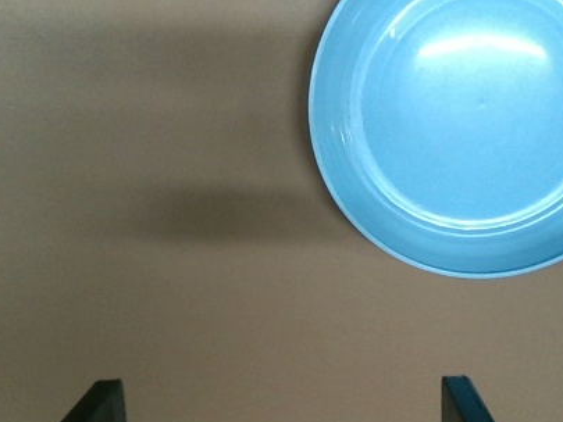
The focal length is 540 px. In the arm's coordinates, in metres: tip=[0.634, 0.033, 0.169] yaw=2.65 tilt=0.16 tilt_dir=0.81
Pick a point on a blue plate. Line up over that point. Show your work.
Blue plate: at (345, 172)
Going straight down, the gripper lands at: (311, 213)
Error right in the picture: about 0.021 m
Error up in the picture: about 0.029 m
Picture right, in the arm's axes = (cos(yaw), sin(yaw)) = (cos(2.65), sin(2.65)) = (-0.882, 0.472)
Picture up, in the arm's axes = (-sin(yaw), cos(yaw)) = (-0.472, -0.882)
Move = error right * picture right + error up * picture up = 0.021 * (-0.882, 0.472) + 0.029 * (-0.472, -0.882) = (-0.032, -0.016) m
Goal = tip + move = (0.634, 0.033) + (-0.032, -0.016) = (0.602, 0.017) m
Length of the move = sqrt((-0.032)^2 + (-0.016)^2) = 0.036 m
Lined up before moving (within 0.02 m)? 0.036 >= 0.02, so no
